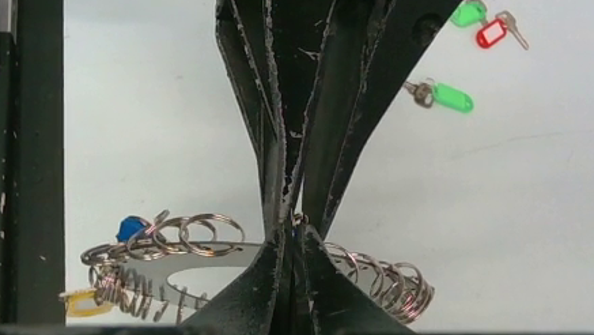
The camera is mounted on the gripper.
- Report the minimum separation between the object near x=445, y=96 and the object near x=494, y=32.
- 7.4 cm
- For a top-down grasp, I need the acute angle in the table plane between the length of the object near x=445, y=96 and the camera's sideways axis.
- 15 degrees
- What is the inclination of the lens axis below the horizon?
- 63 degrees
